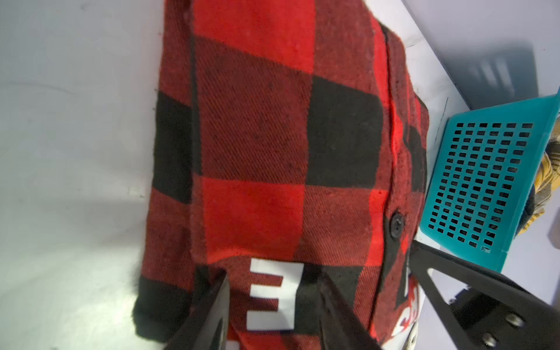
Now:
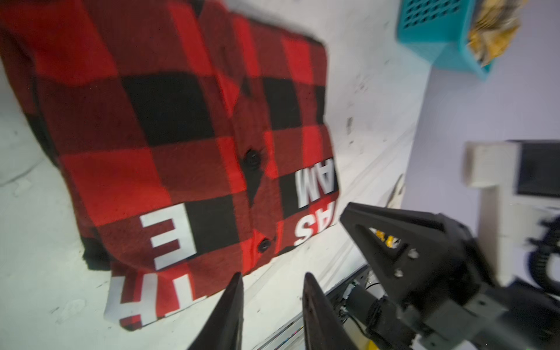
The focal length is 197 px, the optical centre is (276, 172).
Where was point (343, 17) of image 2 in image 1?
hidden
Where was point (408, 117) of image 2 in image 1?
hidden
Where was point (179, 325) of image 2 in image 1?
out of view
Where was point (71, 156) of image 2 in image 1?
moved
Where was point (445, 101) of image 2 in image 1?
hidden
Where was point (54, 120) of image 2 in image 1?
moved
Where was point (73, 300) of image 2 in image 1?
out of view
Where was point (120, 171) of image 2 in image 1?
moved
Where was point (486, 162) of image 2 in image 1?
out of view
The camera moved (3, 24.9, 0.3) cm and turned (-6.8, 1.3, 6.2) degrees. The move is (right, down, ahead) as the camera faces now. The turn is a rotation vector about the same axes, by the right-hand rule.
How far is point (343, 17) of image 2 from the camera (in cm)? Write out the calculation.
Same point in image 1: hidden, so can't triangulate
Estimated depth ≈ 26.1 cm
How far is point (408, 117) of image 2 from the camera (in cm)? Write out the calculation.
Same point in image 1: hidden, so can't triangulate
Estimated depth ≈ 48.3 cm
